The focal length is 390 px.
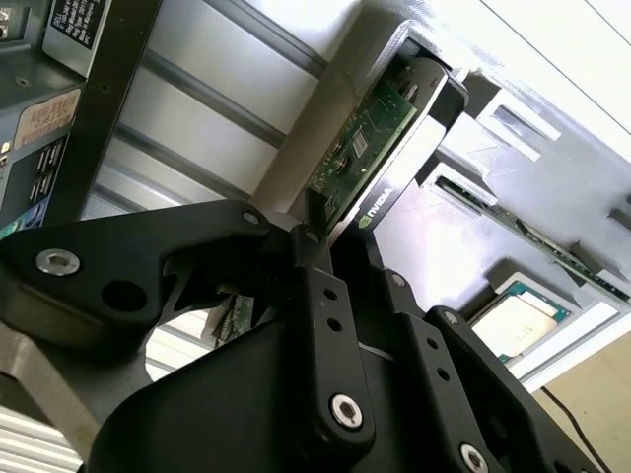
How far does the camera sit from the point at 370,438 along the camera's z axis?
6.1 centimetres

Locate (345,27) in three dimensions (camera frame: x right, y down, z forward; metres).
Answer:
(0.013, -0.090, 0.167)

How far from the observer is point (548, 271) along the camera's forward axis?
22.7 centimetres

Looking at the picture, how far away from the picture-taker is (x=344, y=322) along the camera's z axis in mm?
84

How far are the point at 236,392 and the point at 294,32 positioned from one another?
6.08 inches

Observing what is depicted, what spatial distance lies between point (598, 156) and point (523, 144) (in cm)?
5.2

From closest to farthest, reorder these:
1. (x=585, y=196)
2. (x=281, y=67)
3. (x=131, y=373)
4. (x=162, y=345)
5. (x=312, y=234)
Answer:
(x=131, y=373) → (x=312, y=234) → (x=281, y=67) → (x=585, y=196) → (x=162, y=345)

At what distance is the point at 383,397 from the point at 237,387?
3.1 cm

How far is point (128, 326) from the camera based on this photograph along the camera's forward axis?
0.063 meters

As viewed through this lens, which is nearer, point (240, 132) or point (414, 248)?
point (240, 132)

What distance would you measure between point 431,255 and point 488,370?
0.435ft

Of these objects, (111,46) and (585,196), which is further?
(585,196)

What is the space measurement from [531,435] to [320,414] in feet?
0.162

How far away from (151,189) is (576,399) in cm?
198.8

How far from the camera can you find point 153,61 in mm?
175

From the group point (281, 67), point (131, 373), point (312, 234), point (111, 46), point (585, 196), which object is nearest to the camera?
point (131, 373)

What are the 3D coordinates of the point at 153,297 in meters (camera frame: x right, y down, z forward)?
(-0.029, 0.011, 0.070)

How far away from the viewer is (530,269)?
0.226m

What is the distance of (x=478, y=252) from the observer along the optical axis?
22.2 centimetres

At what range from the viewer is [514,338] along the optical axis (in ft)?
0.777

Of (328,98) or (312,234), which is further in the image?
(328,98)

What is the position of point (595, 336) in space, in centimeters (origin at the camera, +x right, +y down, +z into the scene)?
(19.3, 6.9, 26.5)

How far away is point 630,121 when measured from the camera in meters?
0.187
